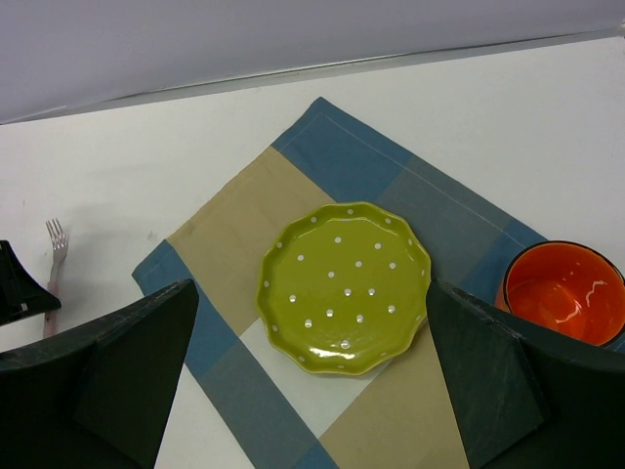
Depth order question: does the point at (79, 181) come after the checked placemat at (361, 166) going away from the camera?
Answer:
yes
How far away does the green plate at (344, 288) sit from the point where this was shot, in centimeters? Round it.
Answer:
42
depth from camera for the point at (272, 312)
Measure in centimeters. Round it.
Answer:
43
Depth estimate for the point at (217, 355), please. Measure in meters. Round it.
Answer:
0.44
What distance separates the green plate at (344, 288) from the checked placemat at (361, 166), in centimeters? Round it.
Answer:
16
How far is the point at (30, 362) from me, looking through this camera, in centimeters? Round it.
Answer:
7
